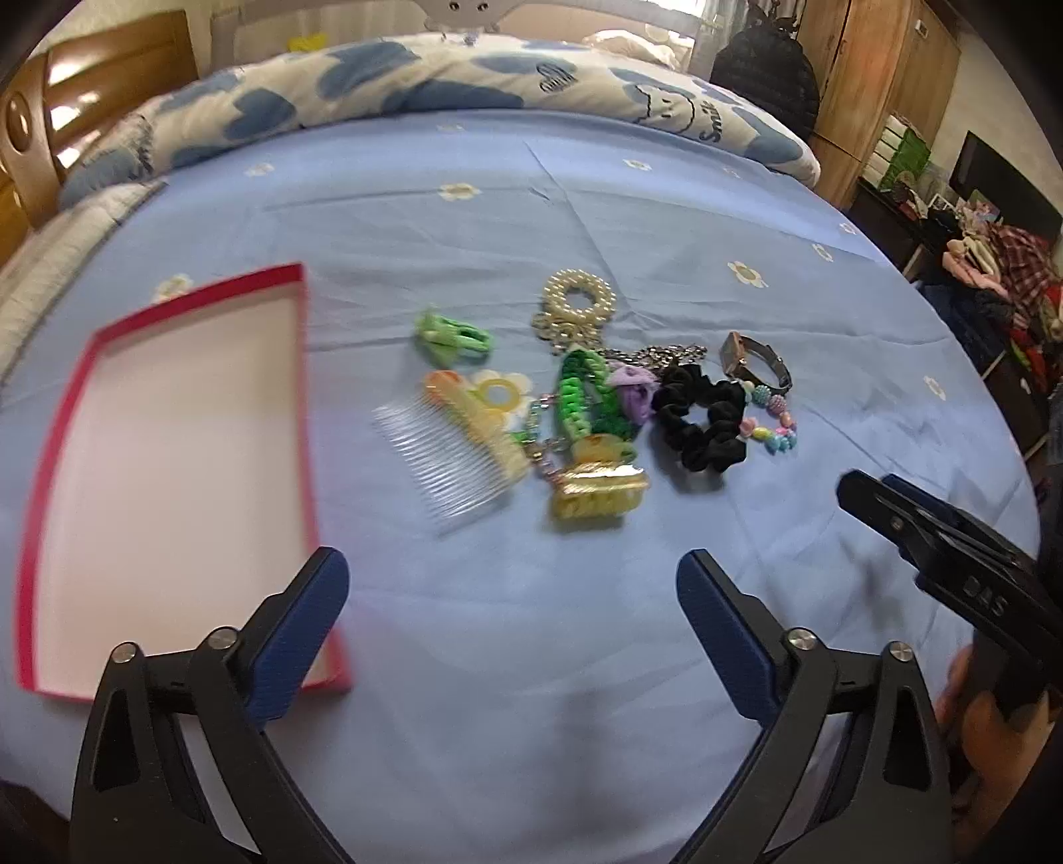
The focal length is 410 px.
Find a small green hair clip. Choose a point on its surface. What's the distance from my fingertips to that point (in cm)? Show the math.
Where the fingertips would meet: pixel (512, 545), depth ≈ 13.1 cm
Small green hair clip: pixel (452, 336), depth ≈ 23.5 cm
Forward = object depth − fingertip depth = 23.5 − 13.1 = 10.4 cm
Right of the fingertips ≈ -3.6 cm
Down from the fingertips ≈ -9.5 cm
Straight-line distance = √(forward² + right² + down²) = √(10.4² + (-3.6)² + (-9.5)²) = 14.5 cm
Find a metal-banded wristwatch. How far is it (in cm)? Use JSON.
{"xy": [757, 363], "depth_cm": 28.3}
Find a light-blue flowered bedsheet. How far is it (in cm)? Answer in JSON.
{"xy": [598, 200], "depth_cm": 41.5}
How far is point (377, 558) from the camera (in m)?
0.17
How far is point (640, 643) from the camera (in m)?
0.15
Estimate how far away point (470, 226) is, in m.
0.34
